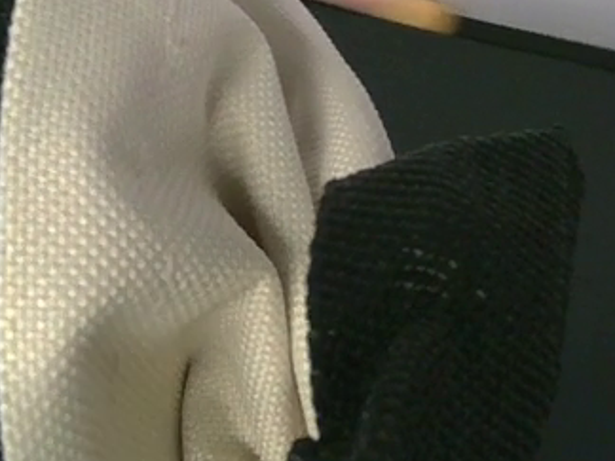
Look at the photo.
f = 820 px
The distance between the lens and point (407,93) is 55.5 cm.
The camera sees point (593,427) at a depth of 42.6 cm.
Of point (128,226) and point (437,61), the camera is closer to point (128,226).
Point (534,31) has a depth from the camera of 58.9 cm.
